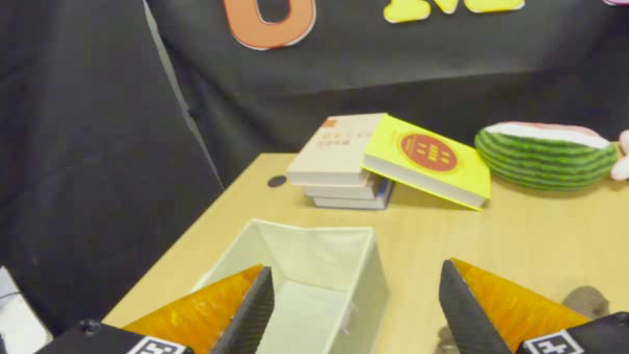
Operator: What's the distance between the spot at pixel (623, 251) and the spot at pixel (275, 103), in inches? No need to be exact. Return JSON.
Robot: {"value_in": 41}
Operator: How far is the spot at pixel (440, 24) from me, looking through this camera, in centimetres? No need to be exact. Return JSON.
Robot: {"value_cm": 76}
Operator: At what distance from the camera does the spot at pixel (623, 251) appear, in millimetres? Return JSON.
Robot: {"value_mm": 386}
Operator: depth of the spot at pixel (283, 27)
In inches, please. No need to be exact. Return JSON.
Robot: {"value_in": 36}
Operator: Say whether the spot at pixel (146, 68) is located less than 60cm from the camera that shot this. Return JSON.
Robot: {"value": false}
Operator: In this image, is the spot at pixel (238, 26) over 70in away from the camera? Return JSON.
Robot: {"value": false}
